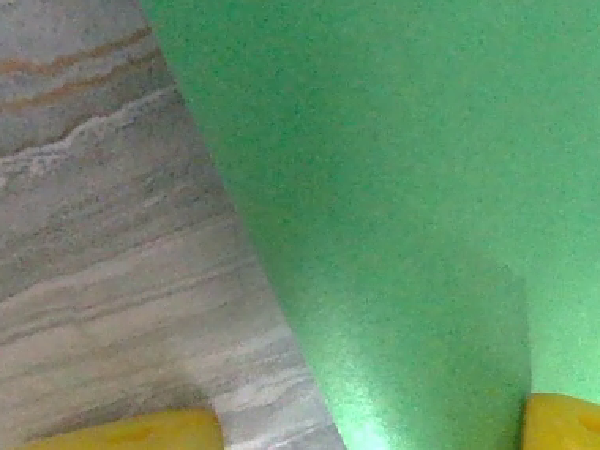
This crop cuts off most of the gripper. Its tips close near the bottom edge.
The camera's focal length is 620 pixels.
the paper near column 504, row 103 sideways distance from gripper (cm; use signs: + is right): +1.6
